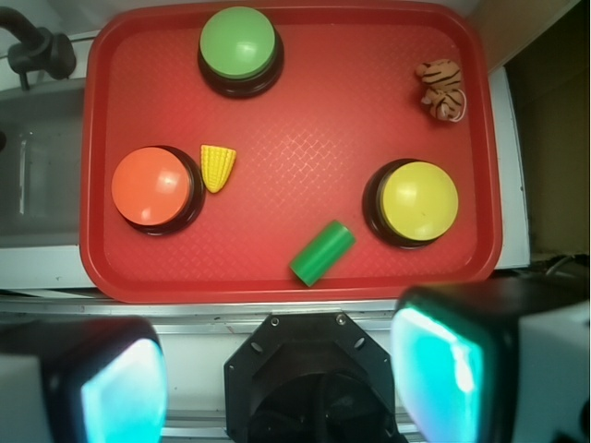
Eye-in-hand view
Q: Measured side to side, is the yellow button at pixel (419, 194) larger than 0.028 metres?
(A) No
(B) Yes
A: B
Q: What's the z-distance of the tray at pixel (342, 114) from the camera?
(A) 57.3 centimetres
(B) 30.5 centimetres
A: B
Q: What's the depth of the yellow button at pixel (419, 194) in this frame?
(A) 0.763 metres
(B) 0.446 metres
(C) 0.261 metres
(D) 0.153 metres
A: C
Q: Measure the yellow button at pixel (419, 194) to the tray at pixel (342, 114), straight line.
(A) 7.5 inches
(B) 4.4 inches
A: B
